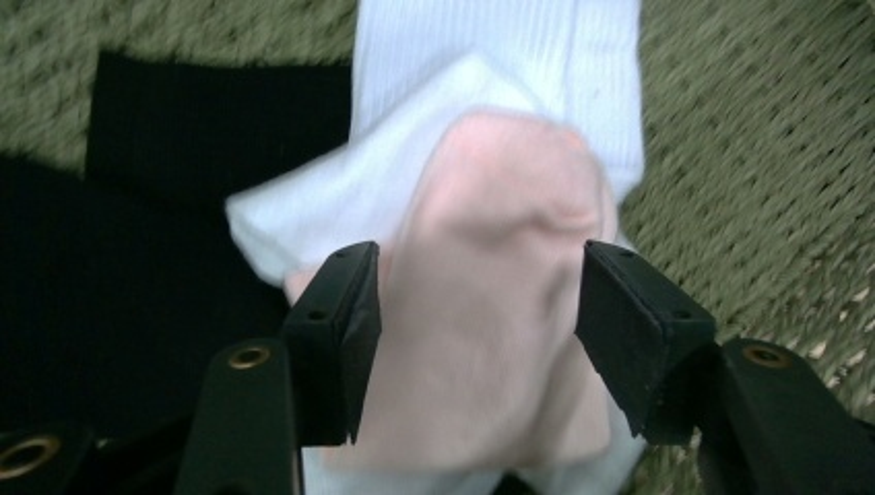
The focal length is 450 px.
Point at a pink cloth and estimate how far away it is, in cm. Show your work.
Pixel: (488, 399)
Edge pixels: (466, 467), (477, 113)
Span in pixels = √((477 - 466)² + (467 - 113)²) = 354 px
Physical span ≈ 9.4 cm
Distance = focal length · physical span / span in pixels = 450 · 9.4 / 354 = 11.9 cm
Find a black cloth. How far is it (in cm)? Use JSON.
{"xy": [133, 289], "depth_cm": 12.4}
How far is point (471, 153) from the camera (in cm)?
11.5
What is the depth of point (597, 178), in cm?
11.8
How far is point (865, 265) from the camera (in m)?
0.173
